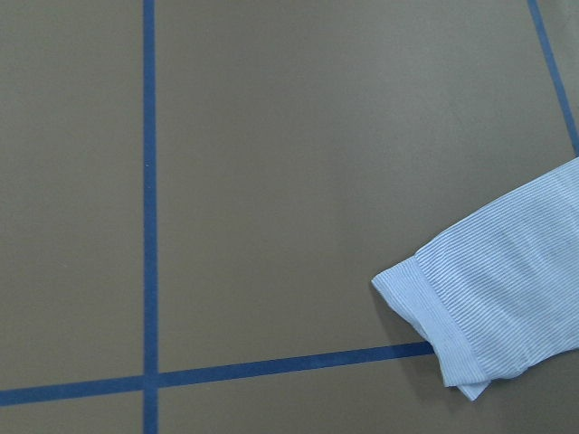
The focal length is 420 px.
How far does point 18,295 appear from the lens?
322 mm

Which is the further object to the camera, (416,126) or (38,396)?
(416,126)

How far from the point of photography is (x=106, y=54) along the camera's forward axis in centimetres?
38.4

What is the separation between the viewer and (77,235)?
33.9 centimetres

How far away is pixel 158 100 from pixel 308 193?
15.8 cm

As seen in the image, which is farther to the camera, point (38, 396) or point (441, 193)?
point (441, 193)

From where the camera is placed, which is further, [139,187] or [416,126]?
[416,126]

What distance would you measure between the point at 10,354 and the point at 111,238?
11.0 cm

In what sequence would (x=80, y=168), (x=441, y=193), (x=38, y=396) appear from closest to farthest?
(x=38, y=396) < (x=80, y=168) < (x=441, y=193)

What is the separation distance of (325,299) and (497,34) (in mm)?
331

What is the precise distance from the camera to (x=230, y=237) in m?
0.351

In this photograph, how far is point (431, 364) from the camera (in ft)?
1.115

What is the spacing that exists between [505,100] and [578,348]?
237 millimetres

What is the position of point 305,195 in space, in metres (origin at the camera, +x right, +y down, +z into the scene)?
(0.013, -0.021, 0.367)

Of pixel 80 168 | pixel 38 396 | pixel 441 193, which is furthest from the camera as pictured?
pixel 441 193

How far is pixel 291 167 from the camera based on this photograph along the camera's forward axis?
14.66 inches

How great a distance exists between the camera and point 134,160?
1.179 ft

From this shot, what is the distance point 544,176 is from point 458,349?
183 mm

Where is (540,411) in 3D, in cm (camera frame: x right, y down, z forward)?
(20.3, 15.6, 33.9)

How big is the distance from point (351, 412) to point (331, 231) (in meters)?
0.145

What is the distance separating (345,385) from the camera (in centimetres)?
32.9

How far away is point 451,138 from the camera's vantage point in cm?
39.7

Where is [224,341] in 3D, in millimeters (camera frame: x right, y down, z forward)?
(-51, 95, 329)
